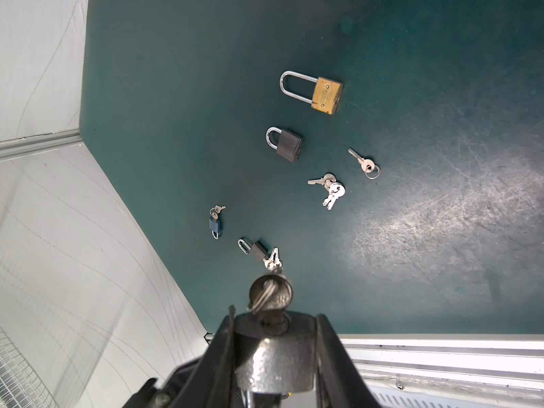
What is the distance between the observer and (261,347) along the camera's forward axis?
0.08m

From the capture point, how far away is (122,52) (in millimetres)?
427

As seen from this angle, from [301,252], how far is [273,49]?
0.868 feet

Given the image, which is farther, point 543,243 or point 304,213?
point 304,213

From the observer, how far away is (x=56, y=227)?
641mm

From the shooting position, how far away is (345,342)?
386 mm

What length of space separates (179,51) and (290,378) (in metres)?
0.41

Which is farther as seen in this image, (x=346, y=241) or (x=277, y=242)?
(x=277, y=242)

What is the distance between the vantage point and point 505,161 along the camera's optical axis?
18.4 cm

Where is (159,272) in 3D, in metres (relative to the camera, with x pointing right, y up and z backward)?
(-0.360, -0.206, -0.757)

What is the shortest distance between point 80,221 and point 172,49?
582mm

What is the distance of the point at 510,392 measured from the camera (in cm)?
26.0

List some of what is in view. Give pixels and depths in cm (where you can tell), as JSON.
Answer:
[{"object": "small blue padlock", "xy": [215, 224], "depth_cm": 45.6}, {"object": "key", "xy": [269, 293]}, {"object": "green mat", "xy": [467, 177], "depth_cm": 20.3}, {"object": "smaller dark padlock", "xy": [287, 145], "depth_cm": 28.8}, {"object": "brass padlock", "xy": [326, 94], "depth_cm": 23.4}]

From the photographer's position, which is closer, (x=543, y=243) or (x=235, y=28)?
(x=543, y=243)

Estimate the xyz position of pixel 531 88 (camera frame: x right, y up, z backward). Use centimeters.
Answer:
(18.9, 7.9, -15.9)

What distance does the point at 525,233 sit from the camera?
0.20 m

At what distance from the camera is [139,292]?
0.71 metres

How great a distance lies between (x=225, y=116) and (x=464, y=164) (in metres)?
0.29
